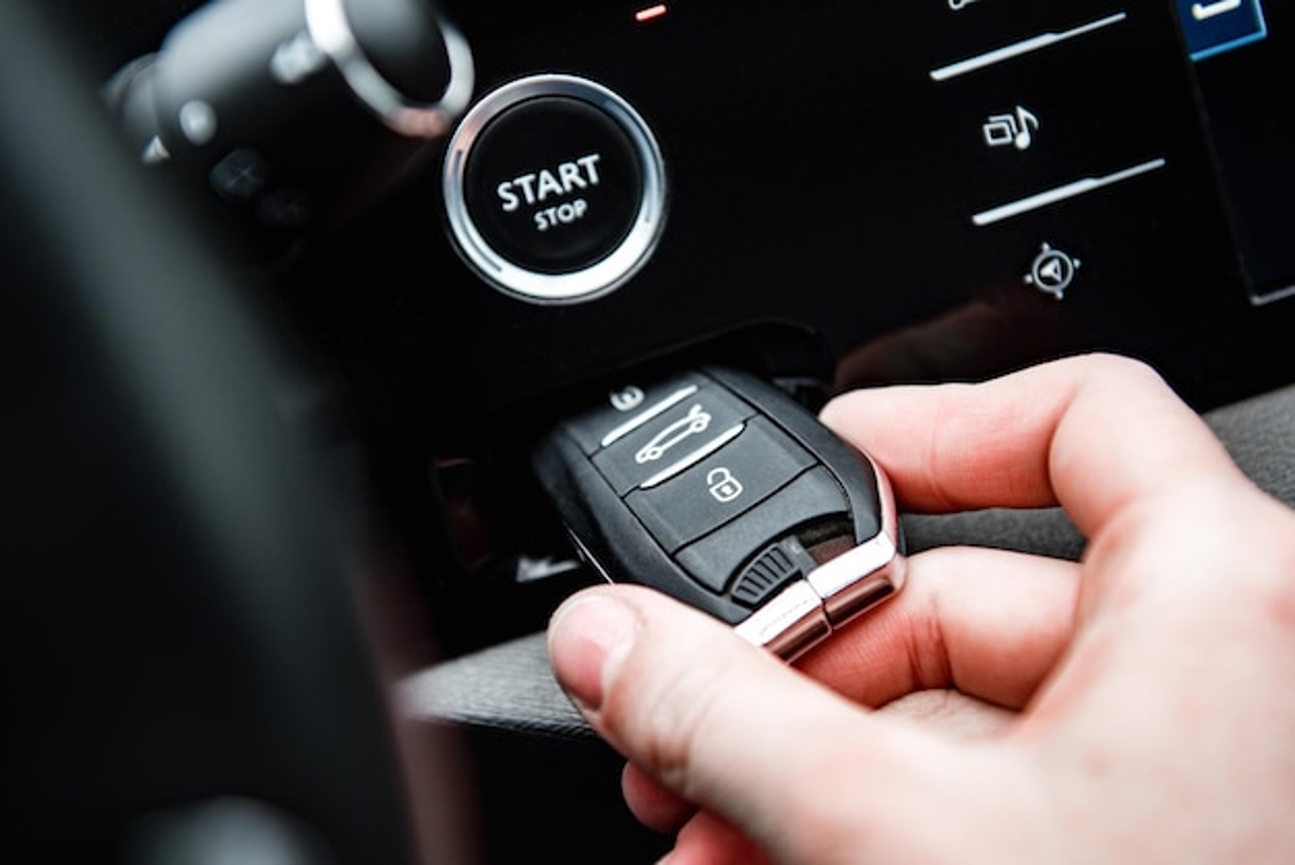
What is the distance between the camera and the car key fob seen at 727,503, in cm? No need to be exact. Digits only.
33
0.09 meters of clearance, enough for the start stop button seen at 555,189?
Yes
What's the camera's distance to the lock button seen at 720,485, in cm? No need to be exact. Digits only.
33
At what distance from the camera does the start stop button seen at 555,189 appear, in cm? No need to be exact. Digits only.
35
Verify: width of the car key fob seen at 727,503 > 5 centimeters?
No
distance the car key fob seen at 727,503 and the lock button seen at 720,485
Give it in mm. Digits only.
4
